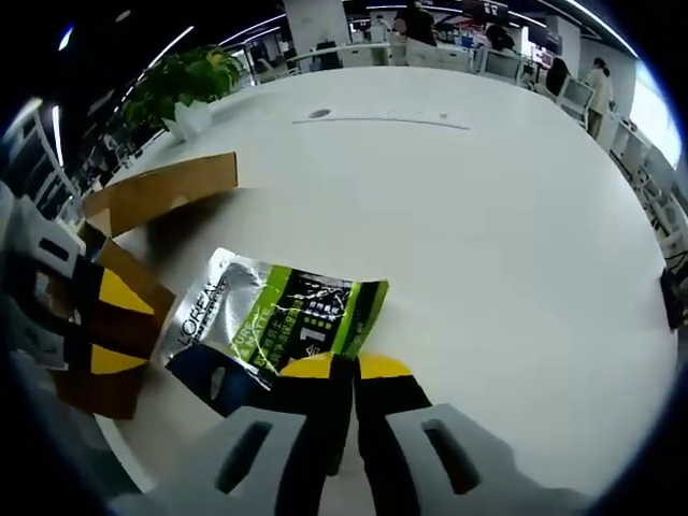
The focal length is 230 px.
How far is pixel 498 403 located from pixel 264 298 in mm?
169

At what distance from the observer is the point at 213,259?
0.183 metres

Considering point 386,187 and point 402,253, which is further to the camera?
point 386,187

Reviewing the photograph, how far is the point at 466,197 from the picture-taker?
0.180 metres

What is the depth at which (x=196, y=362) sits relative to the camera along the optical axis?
0.128 meters

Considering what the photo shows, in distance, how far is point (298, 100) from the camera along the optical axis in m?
0.438

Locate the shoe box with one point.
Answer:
[151,194]

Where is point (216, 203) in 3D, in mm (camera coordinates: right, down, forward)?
(-155, -61, 238)

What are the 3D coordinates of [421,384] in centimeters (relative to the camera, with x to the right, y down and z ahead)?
(4.3, 7.3, 10.7)

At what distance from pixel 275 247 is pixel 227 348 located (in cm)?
8.9

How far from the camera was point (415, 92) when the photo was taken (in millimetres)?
370

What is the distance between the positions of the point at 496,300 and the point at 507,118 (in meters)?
0.376

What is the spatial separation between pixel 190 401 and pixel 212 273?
0.112 metres

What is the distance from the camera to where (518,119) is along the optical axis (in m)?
0.278

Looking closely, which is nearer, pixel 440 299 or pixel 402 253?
pixel 440 299

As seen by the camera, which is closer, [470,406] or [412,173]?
[470,406]

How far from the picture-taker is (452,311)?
0.128 metres

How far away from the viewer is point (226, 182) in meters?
0.207
